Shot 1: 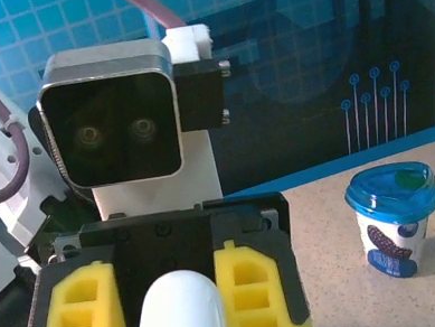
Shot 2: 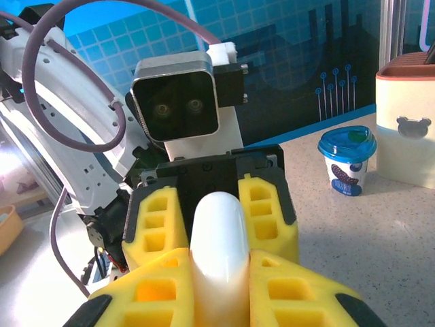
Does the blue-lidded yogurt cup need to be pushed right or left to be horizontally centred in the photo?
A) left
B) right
A
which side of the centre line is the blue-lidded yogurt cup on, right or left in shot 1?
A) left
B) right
B
